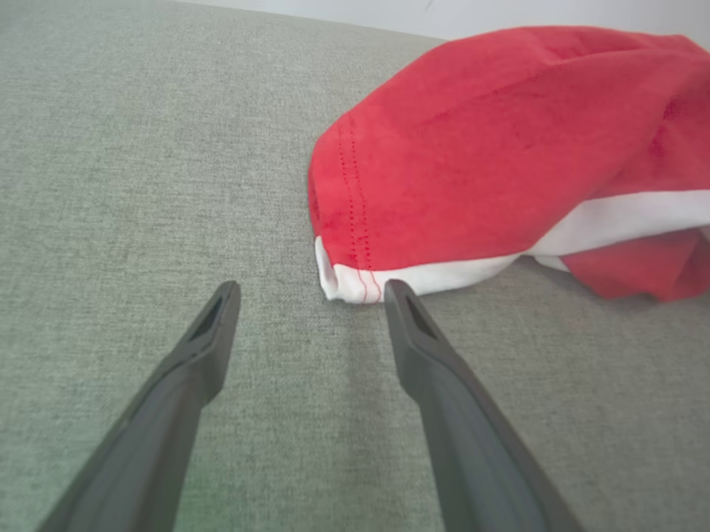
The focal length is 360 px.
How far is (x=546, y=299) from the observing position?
16.0cm

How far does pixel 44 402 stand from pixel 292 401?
7.3 cm

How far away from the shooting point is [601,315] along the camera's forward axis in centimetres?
16.4

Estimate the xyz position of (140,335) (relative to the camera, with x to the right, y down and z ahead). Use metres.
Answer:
(-0.069, 0.022, 0.108)

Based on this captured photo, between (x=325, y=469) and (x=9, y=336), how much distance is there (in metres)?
0.107

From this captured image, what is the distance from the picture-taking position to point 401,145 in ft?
0.500

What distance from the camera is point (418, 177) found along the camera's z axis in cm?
14.7

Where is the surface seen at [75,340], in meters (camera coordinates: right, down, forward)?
(-0.088, 0.023, 0.101)

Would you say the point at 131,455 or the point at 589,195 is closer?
the point at 131,455

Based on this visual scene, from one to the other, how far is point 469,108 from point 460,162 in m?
0.022

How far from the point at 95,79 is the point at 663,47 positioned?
264 mm

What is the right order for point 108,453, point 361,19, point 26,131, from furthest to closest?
point 361,19 → point 26,131 → point 108,453

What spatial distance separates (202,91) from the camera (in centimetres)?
18.9

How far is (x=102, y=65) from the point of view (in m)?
0.189

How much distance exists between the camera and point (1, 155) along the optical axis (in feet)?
0.435

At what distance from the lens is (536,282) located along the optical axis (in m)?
0.164

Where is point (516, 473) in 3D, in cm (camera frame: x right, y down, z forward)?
(2.6, 3.4, 5.9)

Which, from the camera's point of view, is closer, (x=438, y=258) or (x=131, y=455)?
(x=131, y=455)

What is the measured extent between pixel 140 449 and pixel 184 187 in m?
0.114

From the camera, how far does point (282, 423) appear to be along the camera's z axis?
0.348 ft

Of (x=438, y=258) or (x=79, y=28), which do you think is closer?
(x=438, y=258)

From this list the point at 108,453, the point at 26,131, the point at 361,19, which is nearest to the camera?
the point at 108,453

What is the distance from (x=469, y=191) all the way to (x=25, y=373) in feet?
0.532
